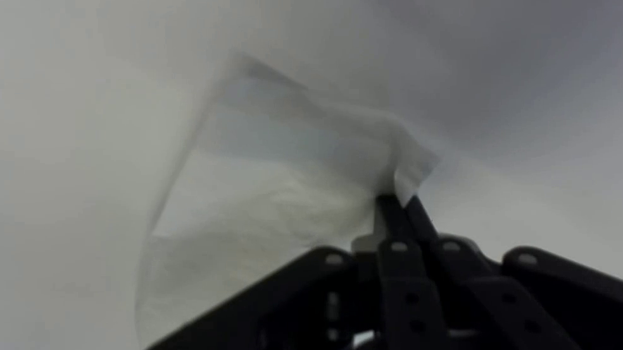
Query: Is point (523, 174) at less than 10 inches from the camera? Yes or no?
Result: Yes.
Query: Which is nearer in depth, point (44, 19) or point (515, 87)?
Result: Point (44, 19).
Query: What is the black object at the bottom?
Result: A robot gripper
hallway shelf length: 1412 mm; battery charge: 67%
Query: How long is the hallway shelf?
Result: 1412 mm
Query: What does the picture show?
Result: A black gripper is pinching a thin, wrinkled white sheet that looks like a napkin or tissue, above a pale surface.
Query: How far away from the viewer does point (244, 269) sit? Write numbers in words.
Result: Seven inches.
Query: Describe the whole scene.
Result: A black mechanical gripper reaches in from the bottom of the view, with its finger tips together on a thin white sheet. The sheet is wrinkled and slightly see-through, and it hangs or lies toward the left. The background is a plain, blurry pale grey surface with soft shadows.
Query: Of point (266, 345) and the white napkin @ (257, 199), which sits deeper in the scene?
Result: The white napkin @ (257, 199).
